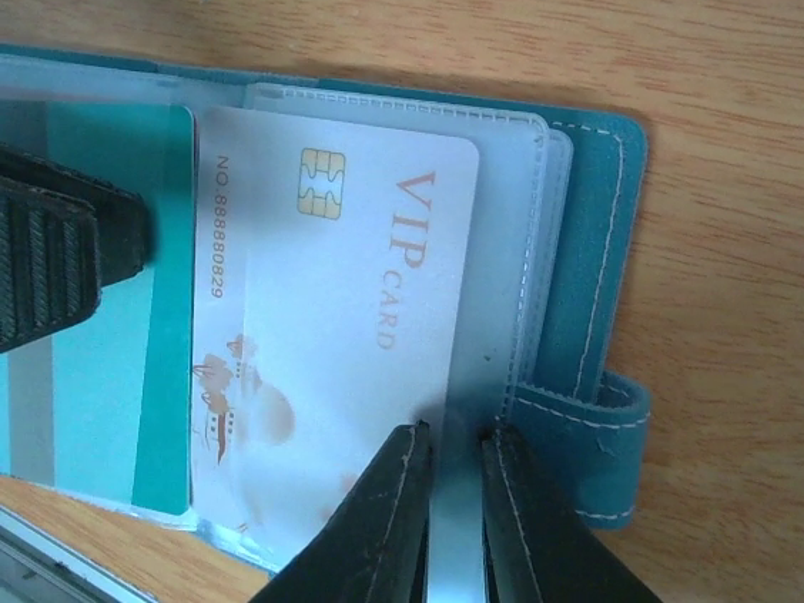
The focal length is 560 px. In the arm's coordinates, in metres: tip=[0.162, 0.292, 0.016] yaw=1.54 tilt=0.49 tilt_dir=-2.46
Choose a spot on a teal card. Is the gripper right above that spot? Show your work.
Teal card: at (93, 395)
Where the gripper would land: (455, 455)
Gap right in the image ≈ -0.081 m
Gap up in the image ≈ 0.002 m
Image right, in the arm's axes = (cos(yaw), sin(yaw)) = (cos(1.54), sin(1.54)) = (0.031, 1.000)
Image up, in the arm's axes = (-sin(yaw), cos(yaw)) = (-1.000, 0.031)
Move = gap right * image right + gap up * image up = -0.081 * (0.031, 1.000) + 0.002 * (-1.000, 0.031) = (-0.005, -0.081) m
Target = tip + move = (0.162, 0.292) + (-0.005, -0.081) = (0.157, 0.211) m
Distance to move = sqrt((-0.005)^2 + (-0.081)^2) = 0.081 m
Lined up (within 0.02 m)? 0.081 >= 0.02, so no
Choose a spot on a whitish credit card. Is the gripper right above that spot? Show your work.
Whitish credit card: at (334, 224)
Where the gripper would land: (455, 455)
Gap right in the image ≈ -0.020 m
Gap up in the image ≈ 0.038 m
Image right, in the arm's axes = (cos(yaw), sin(yaw)) = (cos(1.54), sin(1.54)) = (0.031, 1.000)
Image up, in the arm's axes = (-sin(yaw), cos(yaw)) = (-1.000, 0.031)
Move = gap right * image right + gap up * image up = -0.020 * (0.031, 1.000) + 0.038 * (-1.000, 0.031) = (-0.039, -0.019) m
Target = tip + move = (0.162, 0.292) + (-0.039, -0.019) = (0.123, 0.273) m
Distance to move = sqrt((-0.039)^2 + (-0.019)^2) = 0.043 m
Lined up (within 0.02 m)? 0.043 >= 0.02, so no
